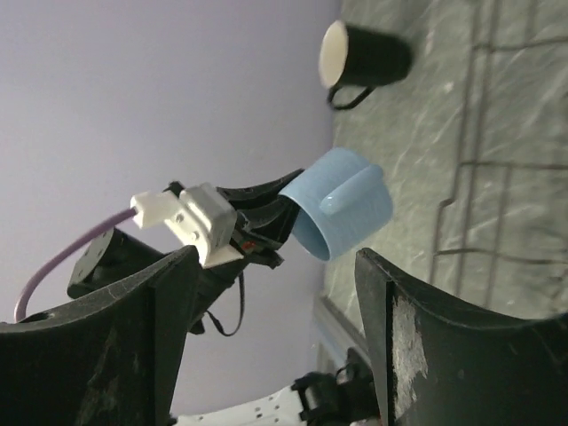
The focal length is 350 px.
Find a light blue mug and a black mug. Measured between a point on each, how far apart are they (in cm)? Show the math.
Light blue mug: pixel (342, 195), depth ~ 31.6 cm
Black mug: pixel (359, 57), depth ~ 45.6 cm
Offset across the image ~ 19.3 cm
Depth offset = 45.6 - 31.6 = 14.0 cm
Distance = sqrt(offset across the image**2 + depth offset**2) = sqrt(19.3**2 + 14.0**2) = 23.8 cm
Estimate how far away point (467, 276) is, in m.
0.41
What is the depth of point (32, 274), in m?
0.66
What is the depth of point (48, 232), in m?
0.65
